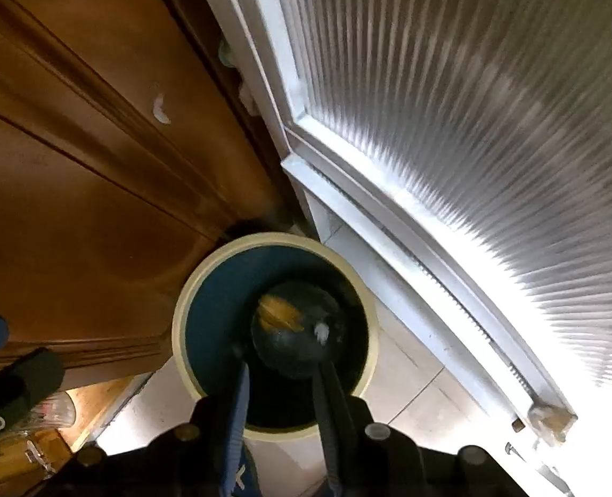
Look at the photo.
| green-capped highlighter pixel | Green-capped highlighter not found |
| bin pixel | x=274, y=239 |
